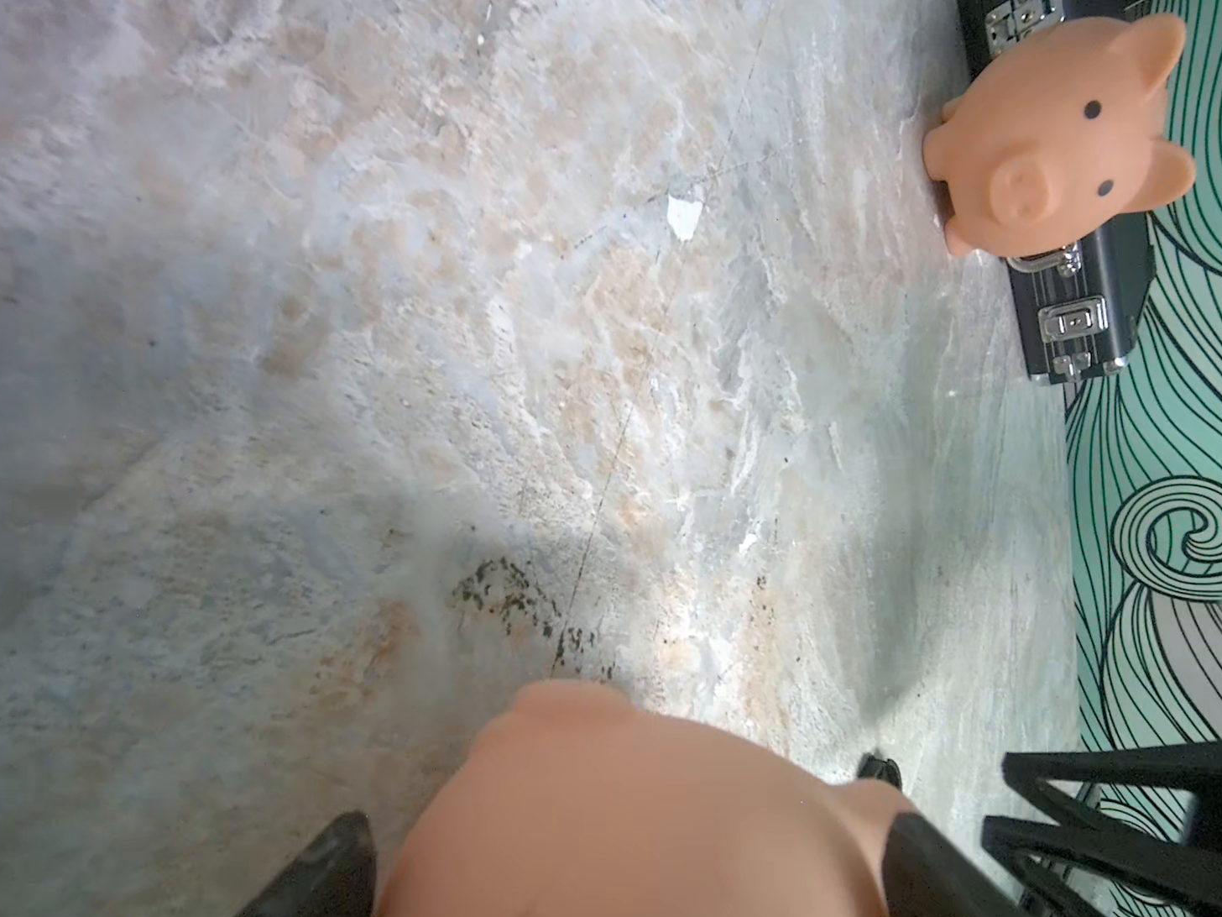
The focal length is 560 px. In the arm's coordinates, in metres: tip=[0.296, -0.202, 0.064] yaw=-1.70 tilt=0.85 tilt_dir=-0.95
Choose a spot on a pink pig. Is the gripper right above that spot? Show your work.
Pink pig: pixel (1049, 152)
Spot straight below the gripper: (468, 746)
Offset right in the picture ≈ 0.287 m
Offset up in the picture ≈ 0.238 m
Picture right, in the arm's axes = (cos(yaw), sin(yaw)) = (cos(-1.70), sin(-1.70)) = (-0.129, -0.992)
Picture up, in the arm's axes = (-sin(yaw), cos(yaw)) = (0.992, -0.129)
Move = offset right × picture right + offset up × picture up = 0.287 × (-0.129, -0.992) + 0.238 × (0.992, -0.129) = (0.199, -0.315) m
New position = tip + move = (0.296, -0.202) + (0.199, -0.315) = (0.495, -0.517) m
Distance to move = √(0.199² + (-0.315)²) = 0.373 m
Lined up (within 0.02 m)? 0.373 ≥ 0.02, so no
